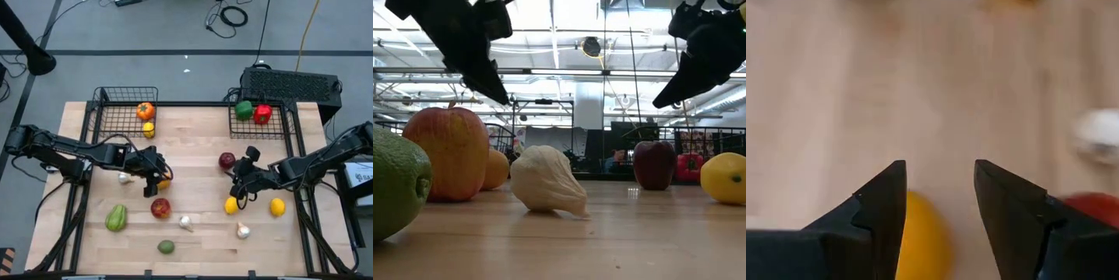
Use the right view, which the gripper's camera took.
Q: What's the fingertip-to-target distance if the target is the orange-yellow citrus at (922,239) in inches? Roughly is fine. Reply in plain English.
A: 3 inches.
